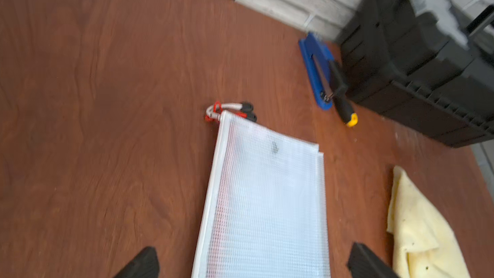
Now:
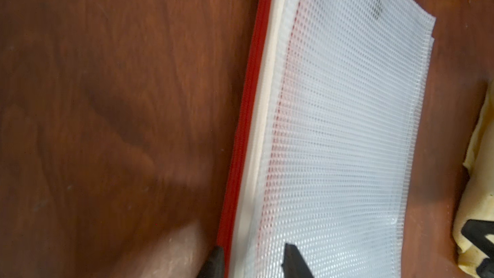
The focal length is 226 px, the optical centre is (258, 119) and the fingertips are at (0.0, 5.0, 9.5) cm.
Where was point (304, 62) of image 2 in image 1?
[232, 184]
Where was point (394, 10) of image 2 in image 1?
[287, 147]
